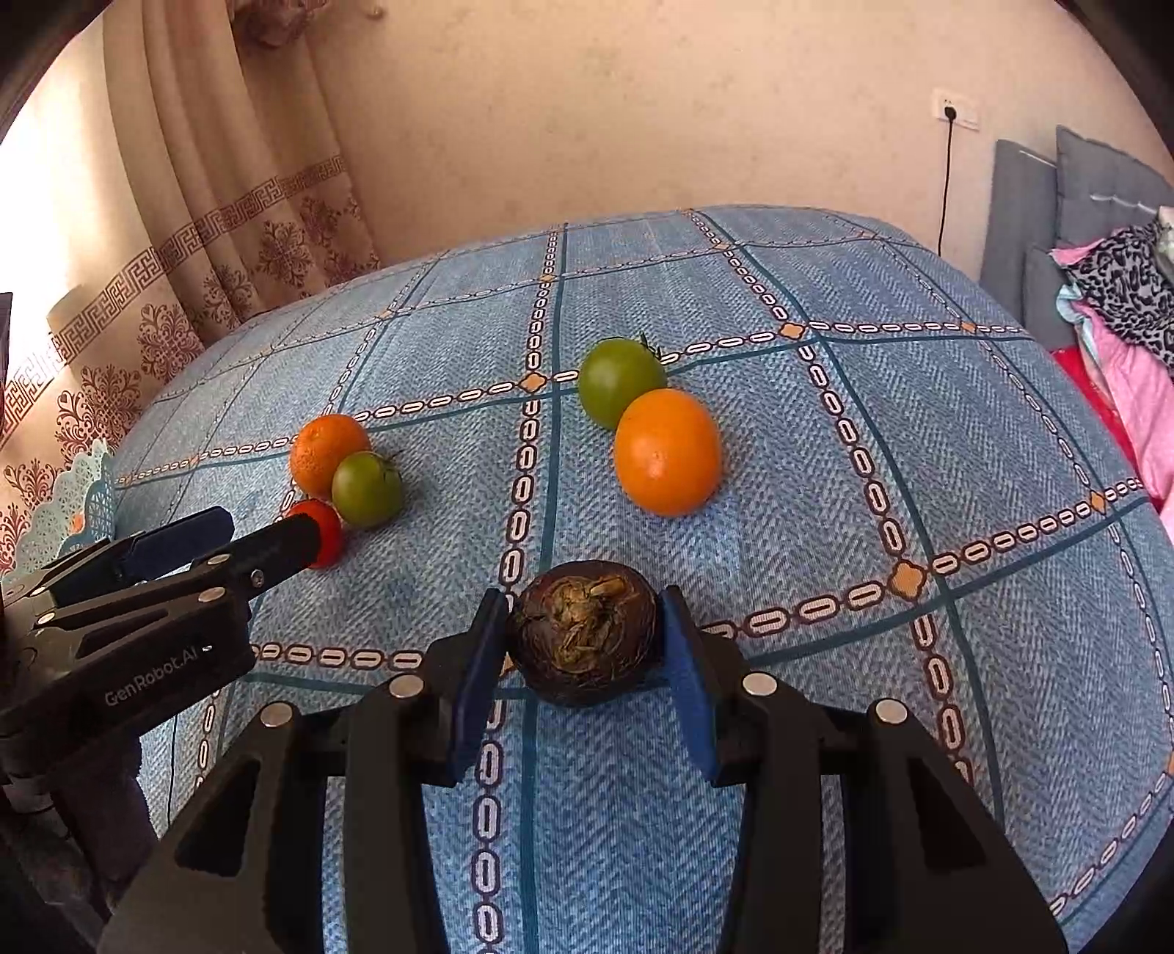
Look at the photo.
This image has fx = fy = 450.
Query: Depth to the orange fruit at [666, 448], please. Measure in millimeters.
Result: 131 mm
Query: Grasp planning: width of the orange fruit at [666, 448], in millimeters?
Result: 34 mm
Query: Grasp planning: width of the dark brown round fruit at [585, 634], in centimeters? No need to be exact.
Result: 4 cm
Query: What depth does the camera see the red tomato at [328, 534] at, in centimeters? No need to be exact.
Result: 15 cm
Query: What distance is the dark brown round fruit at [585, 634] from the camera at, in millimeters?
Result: 100 mm
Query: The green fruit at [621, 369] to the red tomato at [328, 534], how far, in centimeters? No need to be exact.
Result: 13 cm
